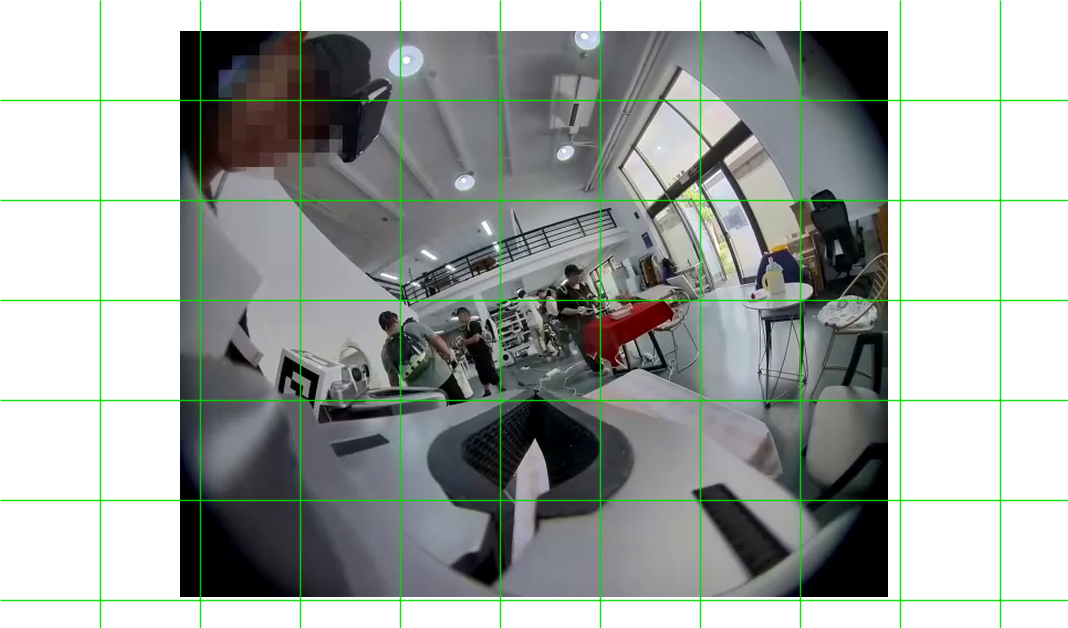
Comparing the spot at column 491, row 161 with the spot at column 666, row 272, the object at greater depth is the spot at column 491, row 161.
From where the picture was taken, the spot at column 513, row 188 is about 16.5ft away.
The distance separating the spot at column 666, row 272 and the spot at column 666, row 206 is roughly 5.6ft.
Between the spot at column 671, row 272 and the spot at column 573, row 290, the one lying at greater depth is the spot at column 671, row 272.
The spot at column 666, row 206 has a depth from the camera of 10.5ft.
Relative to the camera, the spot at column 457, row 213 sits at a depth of 16.8ft.
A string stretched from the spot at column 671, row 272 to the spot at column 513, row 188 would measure 17.9ft.
